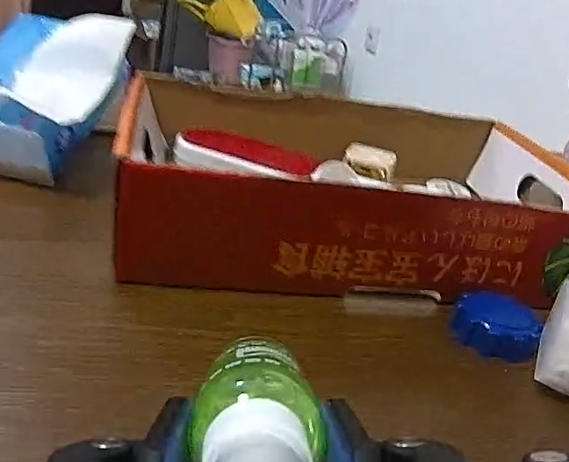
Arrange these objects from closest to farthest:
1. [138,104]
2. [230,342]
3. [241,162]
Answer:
[230,342] < [138,104] < [241,162]

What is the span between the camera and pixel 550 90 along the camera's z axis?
119.4 cm

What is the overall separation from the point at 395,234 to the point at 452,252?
0.040m

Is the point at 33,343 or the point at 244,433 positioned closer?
the point at 244,433

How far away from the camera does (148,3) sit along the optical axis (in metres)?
4.186

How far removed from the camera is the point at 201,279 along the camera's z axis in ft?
1.164

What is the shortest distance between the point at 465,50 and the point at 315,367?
53.95 inches

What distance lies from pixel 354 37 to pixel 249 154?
182.7 cm

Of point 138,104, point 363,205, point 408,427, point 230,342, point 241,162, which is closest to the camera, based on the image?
point 408,427

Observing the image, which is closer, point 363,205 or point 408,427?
point 408,427

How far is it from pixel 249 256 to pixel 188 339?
61mm

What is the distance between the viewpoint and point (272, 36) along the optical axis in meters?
2.345

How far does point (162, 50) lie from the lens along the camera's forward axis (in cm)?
326.1

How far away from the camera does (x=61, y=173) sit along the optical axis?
0.479 metres

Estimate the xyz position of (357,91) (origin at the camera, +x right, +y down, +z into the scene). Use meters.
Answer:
(0.243, -0.461, 2.135)

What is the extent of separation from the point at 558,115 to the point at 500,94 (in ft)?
0.705

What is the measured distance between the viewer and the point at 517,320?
0.348 meters

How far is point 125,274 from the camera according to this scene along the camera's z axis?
13.64 inches

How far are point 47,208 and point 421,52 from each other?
4.888 ft

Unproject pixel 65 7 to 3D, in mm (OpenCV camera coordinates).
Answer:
(-1593, -1653, 4443)

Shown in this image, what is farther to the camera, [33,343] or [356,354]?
[356,354]

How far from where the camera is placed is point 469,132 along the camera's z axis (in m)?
0.585

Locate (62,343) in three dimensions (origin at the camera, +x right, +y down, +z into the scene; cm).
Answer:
(-10.3, 5.2, 29.0)
